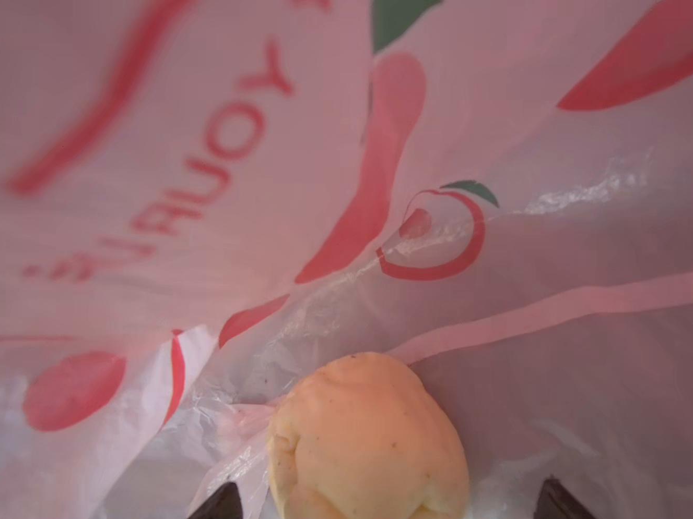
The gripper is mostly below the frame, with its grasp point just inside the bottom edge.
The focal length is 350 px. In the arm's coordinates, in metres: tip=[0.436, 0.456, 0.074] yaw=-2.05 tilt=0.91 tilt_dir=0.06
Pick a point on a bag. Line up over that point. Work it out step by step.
Bag: at (607, 348)
Where the gripper would land: (442, 480)
Gap right in the image ≈ 0.057 m
Gap up in the image ≈ 0.042 m
Image right, in the arm's axes = (cos(yaw), sin(yaw)) = (cos(-2.05), sin(-2.05)) = (-0.461, -0.887)
Image up, in the arm's axes = (-sin(yaw), cos(yaw)) = (0.887, -0.461)
Move = gap right * image right + gap up * image up = 0.057 * (-0.461, -0.887) + 0.042 * (0.887, -0.461) = (0.011, -0.070) m
Goal = tip + move = (0.436, 0.456) + (0.011, -0.070) = (0.447, 0.386) m
Distance to move = sqrt(0.011^2 + (-0.070)^2) = 0.071 m
Lined up before moving (within 0.02 m)? 0.071 >= 0.02, so no
